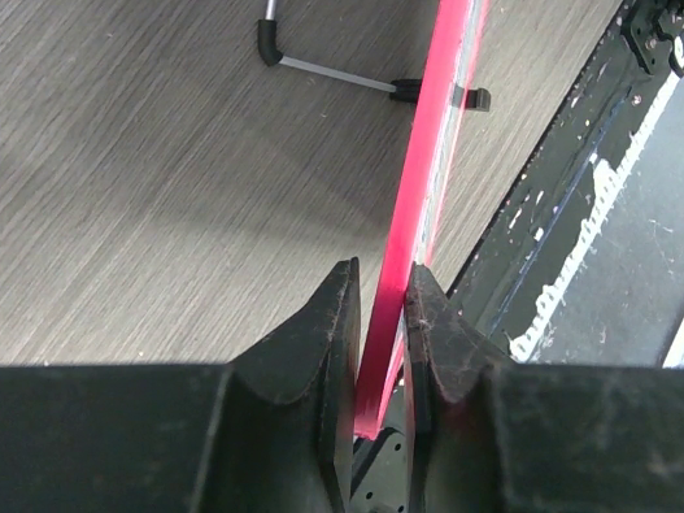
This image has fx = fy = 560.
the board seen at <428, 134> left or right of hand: right
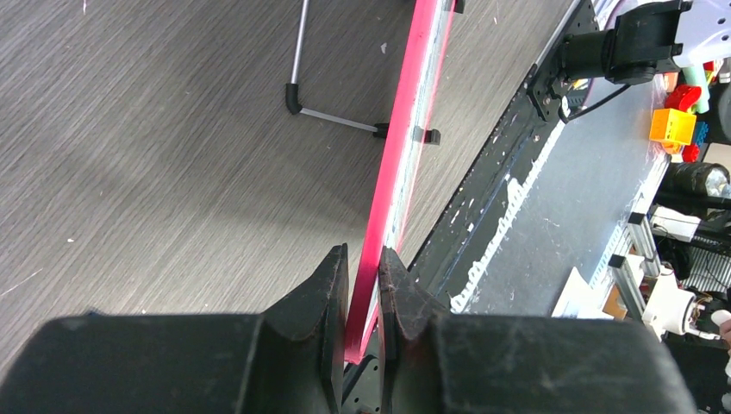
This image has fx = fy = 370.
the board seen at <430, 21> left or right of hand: right
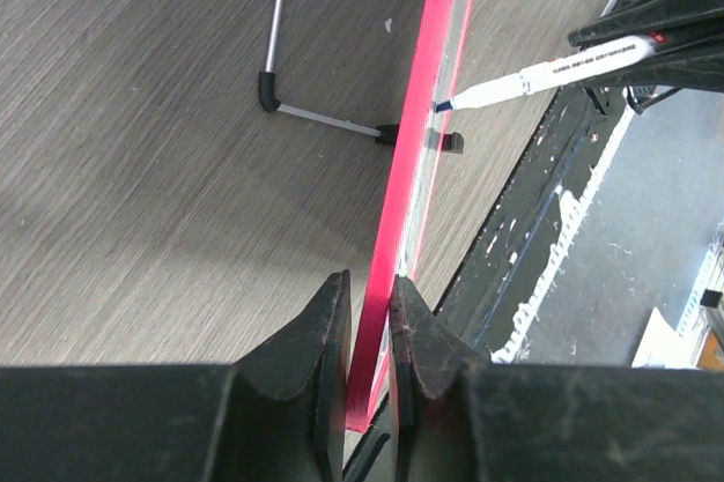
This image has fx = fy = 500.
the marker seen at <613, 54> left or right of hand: right
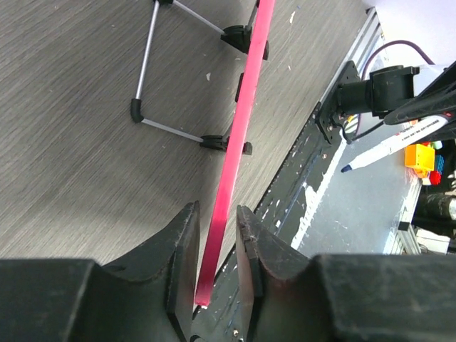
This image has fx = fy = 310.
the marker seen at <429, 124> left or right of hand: right
